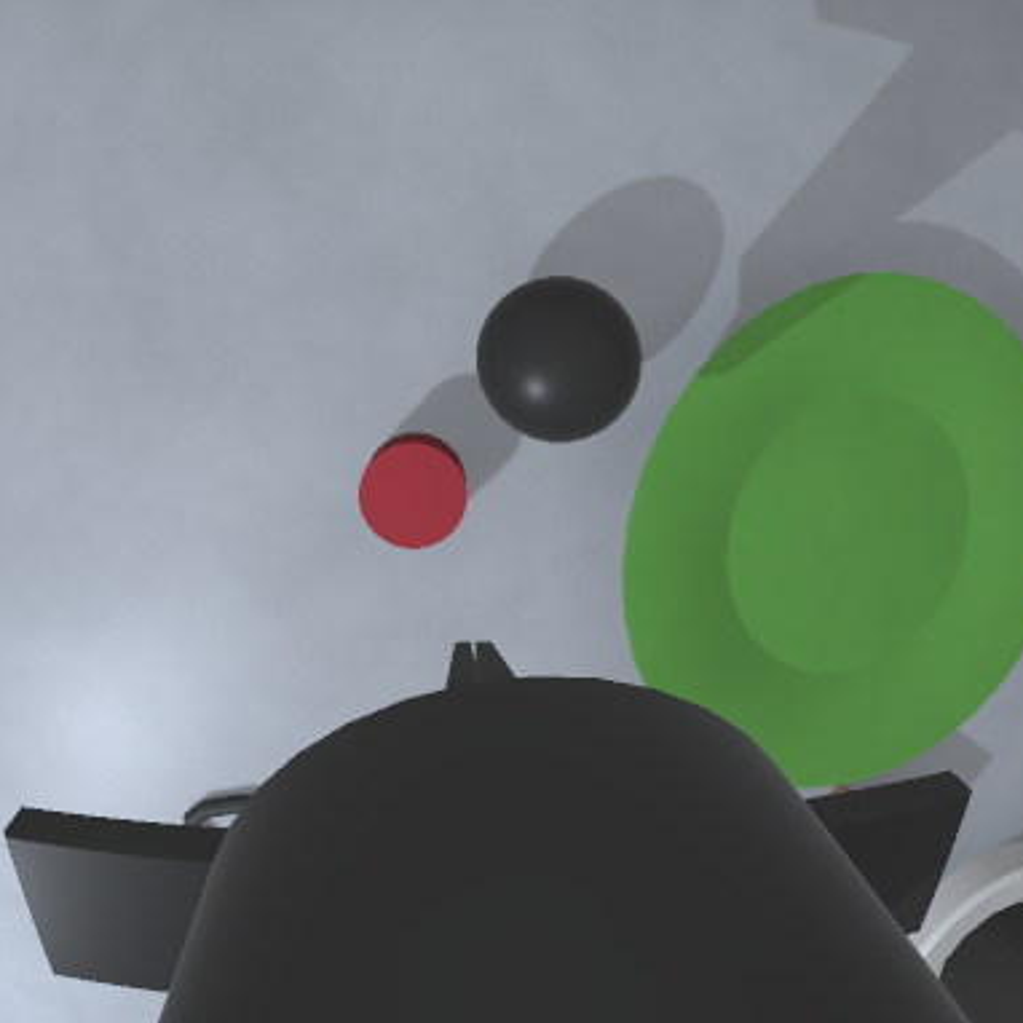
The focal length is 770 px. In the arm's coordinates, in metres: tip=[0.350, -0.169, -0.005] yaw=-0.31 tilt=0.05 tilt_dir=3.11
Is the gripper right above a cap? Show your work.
Cap: at (413, 491)
Spot straight below the gripper: (464, 549)
Gap right in the picture ≈ -0.013 m
Gap up in the picture ≈ 0.020 m
Picture right, in the arm's axes = (cos(yaw), sin(yaw)) = (cos(-0.31), sin(-0.31)) = (0.952, -0.305)
Picture up, in the arm's axes = (-sin(yaw), cos(yaw)) = (0.305, 0.952)
Move = gap right × picture right + gap up × picture up = -0.013 × (0.952, -0.305) + 0.020 × (0.305, 0.952) = (-0.006, 0.023) m
Goal = tip + move = (0.350, -0.169) + (-0.006, 0.023) = (0.344, -0.146) m
Distance to move = √((-0.006)² + 0.023²) = 0.024 m
Lined up (within 0.02 m)? 0.024 ≥ 0.02, so no
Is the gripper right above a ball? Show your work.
Ball: at (558, 360)
Spot straight below the gripper: (464, 549)
Gap right in the picture ≈ 0.019 m
Gap up in the picture ≈ 0.054 m
Picture right, in the arm's axes = (cos(yaw), sin(yaw)) = (cos(-0.31), sin(-0.31)) = (0.952, -0.305)
Picture up, in the arm's axes = (-sin(yaw), cos(yaw)) = (0.305, 0.952)
Move = gap right × picture right + gap up × picture up = 0.019 × (0.952, -0.305) + 0.054 × (0.305, 0.952) = (0.035, 0.046) m
Goal = tip + move = (0.350, -0.169) + (0.035, 0.046) = (0.385, -0.123) m
Distance to move = √(0.035² + 0.046²) = 0.058 m
Lined up (within 0.02 m)? 0.058 ≥ 0.02, so no
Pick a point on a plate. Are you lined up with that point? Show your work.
Plate: at (850, 526)
Spot straight below the gripper: (464, 549)
Gap right in the picture ≈ 0.115 m
Gap up in the picture ≈ 0.006 m
Picture right, in the arm's axes = (cos(yaw), sin(yaw)) = (cos(-0.31), sin(-0.31)) = (0.952, -0.305)
Picture up, in the arm's axes = (-sin(yaw), cos(yaw)) = (0.305, 0.952)
Move = gap right × picture right + gap up × picture up = 0.115 × (0.952, -0.305) + 0.006 × (0.305, 0.952) = (0.111, -0.029) m
Goal = tip + move = (0.350, -0.169) + (0.111, -0.029) = (0.461, -0.198) m
Distance to move = √(0.111² + (-0.029)²) = 0.115 m
Lined up (within 0.02 m)? 0.115 ≥ 0.02, so no
